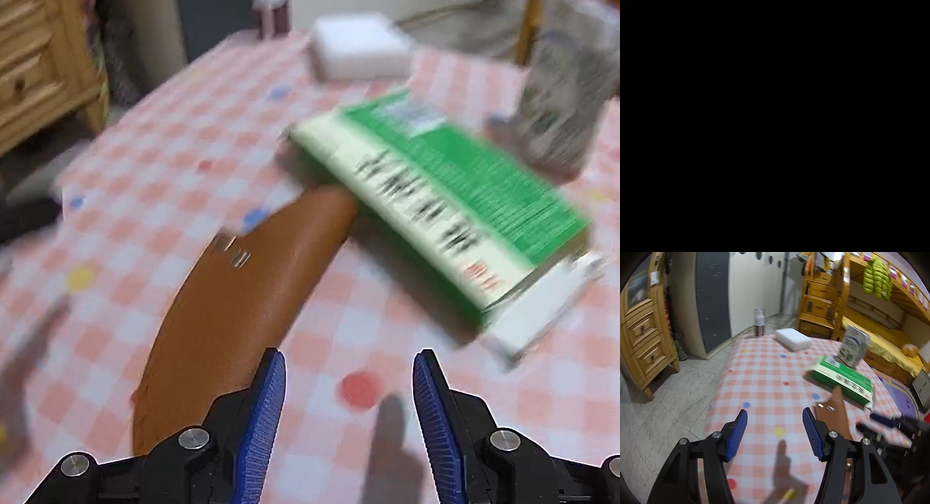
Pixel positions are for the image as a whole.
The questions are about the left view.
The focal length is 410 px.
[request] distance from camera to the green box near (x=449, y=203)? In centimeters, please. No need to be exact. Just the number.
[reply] 16
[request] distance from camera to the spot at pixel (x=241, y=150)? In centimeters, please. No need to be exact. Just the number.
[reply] 24
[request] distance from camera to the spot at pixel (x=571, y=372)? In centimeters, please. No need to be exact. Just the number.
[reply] 13
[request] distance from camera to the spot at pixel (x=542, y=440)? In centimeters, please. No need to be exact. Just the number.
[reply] 12
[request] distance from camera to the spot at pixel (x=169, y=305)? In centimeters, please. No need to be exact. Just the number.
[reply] 17
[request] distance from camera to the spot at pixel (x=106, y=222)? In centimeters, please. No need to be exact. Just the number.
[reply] 21
